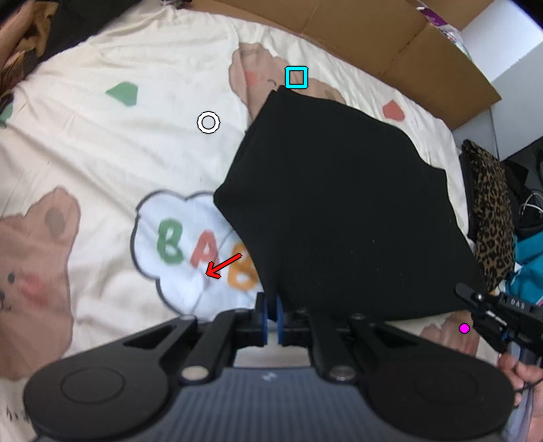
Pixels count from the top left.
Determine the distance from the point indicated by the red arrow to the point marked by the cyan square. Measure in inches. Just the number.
12.5
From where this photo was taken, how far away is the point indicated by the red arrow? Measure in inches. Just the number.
8.1
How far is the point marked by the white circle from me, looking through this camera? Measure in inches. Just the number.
9.9
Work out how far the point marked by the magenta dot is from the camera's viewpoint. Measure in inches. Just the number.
11.6
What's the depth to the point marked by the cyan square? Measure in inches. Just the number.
12.9
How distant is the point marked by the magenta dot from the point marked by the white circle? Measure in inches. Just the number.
18.6
